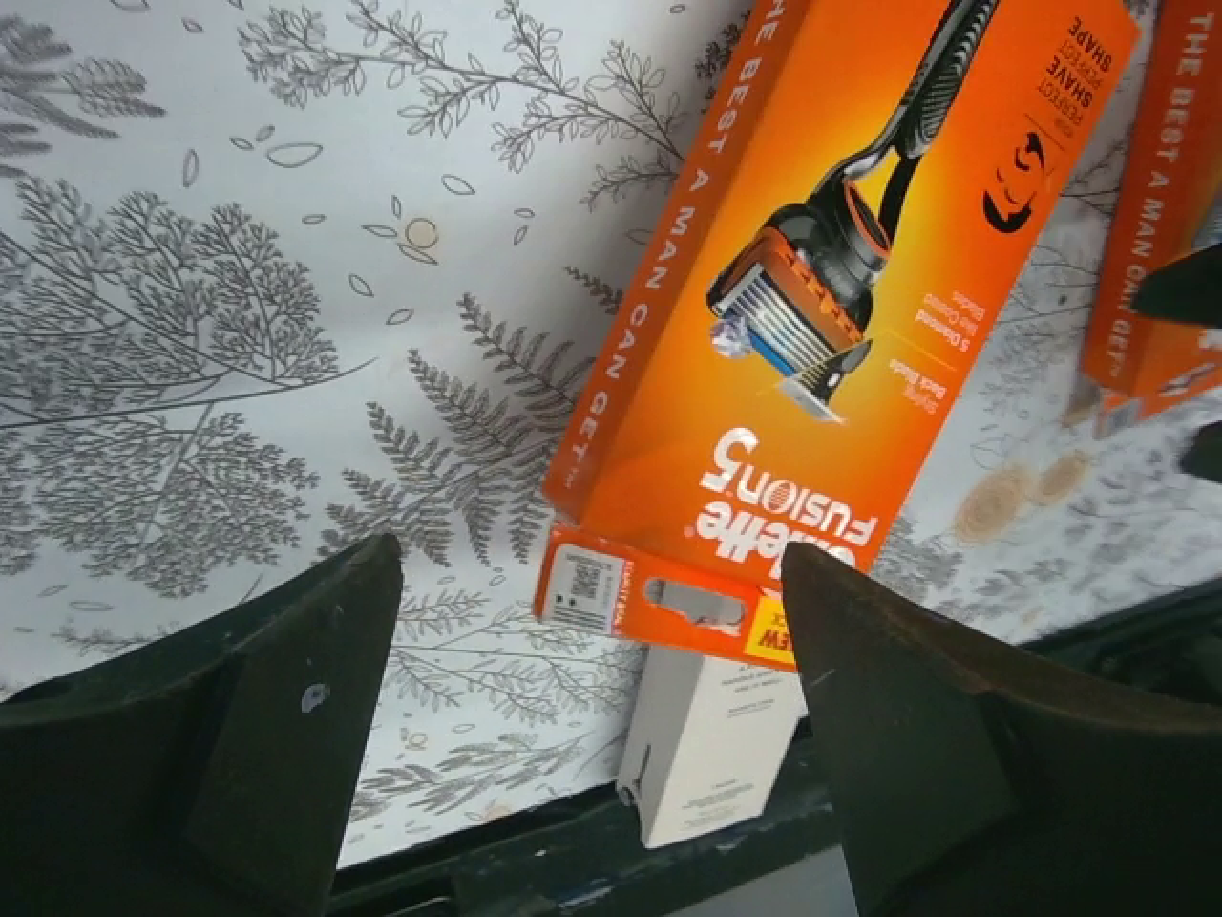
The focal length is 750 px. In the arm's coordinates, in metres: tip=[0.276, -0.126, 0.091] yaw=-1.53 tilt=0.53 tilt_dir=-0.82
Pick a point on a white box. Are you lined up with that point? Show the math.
White box: at (715, 721)
Spot straight below the gripper: (481, 402)
Gap right in the picture ~ 0.067 m
Gap up in the picture ~ -0.125 m
Picture right, in the arm's axes = (cos(yaw), sin(yaw)) = (cos(-1.53), sin(-1.53)) = (0.041, -0.999)
Picture up, in the arm's axes = (-sin(yaw), cos(yaw)) = (0.999, 0.041)
Move = gap right * picture right + gap up * picture up = 0.067 * (0.041, -0.999) + (-0.125) * (0.999, 0.041) = (-0.122, -0.072) m
New position = tip + move = (0.276, -0.126) + (-0.122, -0.072) = (0.154, -0.198) m
Distance to move = sqrt((-0.122)**2 + (-0.072)**2) = 0.142 m
Lined up (within 0.02 m)? 0.142 >= 0.02, so no
